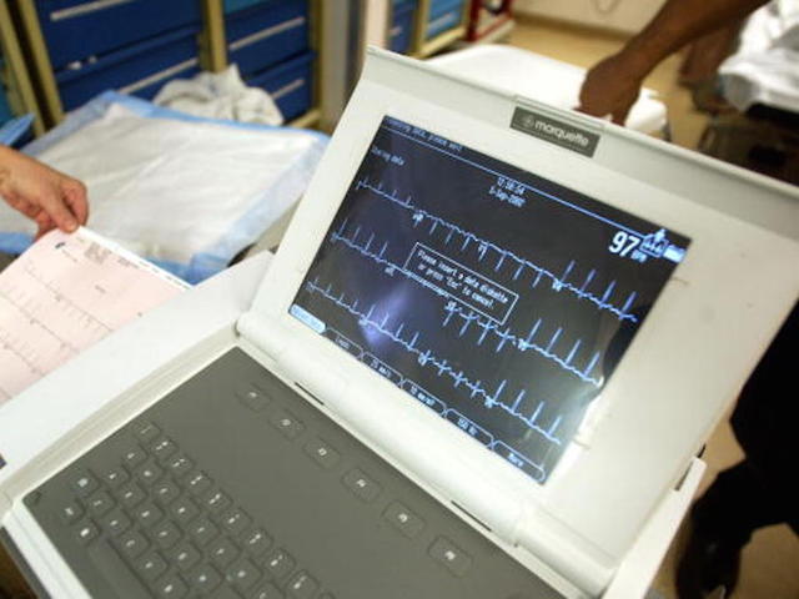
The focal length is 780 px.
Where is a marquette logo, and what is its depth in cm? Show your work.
Position in the image: (556, 131)
Opposite edges: (513, 116), (596, 146)
Size in pixels = √((596 - 513)² + (146 - 116)²) = 88 px
Physical size ≈ 5.5 cm
Distance = focal length · physical size / size in pixels = 780 · 5.5 / 88 = 48.8 cm
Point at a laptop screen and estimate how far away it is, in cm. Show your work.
Position in the image: (482, 290)
Opposite edges: (336, 219), (621, 357)
Size in pixels = √((621 - 336)² + (357 - 219)²) = 317 px
Physical size ≈ 20.5 cm
Distance = focal length · physical size / size in pixels = 780 · 20.5 / 317 = 50.4 cm
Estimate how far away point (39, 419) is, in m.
0.520
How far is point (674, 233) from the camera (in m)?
0.463
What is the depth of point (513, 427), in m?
0.488
